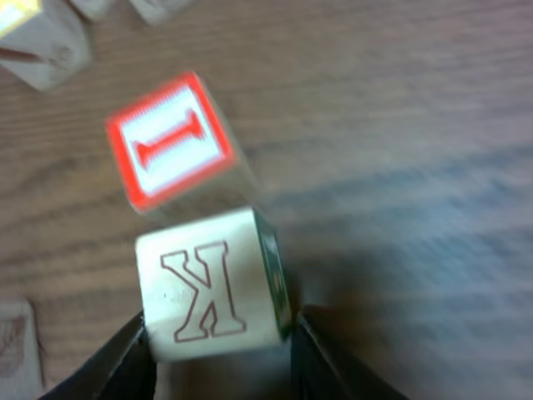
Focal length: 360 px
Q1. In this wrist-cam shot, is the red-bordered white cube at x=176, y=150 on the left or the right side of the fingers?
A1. Hmm, left.

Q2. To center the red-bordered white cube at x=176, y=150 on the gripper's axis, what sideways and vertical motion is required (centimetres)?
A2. The gripper should go 1.2 centimetres to the left and 4.4 centimetres up.

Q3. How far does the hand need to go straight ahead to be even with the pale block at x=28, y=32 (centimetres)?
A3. 7.2 centimetres from the fingertips.

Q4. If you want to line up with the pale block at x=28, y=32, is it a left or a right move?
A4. Left, judging by the image.

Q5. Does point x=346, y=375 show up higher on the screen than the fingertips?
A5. No.

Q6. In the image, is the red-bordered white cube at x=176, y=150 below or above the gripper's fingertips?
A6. The red-bordered white cube at x=176, y=150 appears above the gripper's fingertips in the image.

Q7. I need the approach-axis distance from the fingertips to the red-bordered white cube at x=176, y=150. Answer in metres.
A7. Approximately 0.017 metres.

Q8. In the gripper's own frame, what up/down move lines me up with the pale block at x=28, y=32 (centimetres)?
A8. The up/down move of the end effector in its own frame that lines it up with the pale block at x=28, y=32 is 7.2 centimetres up.

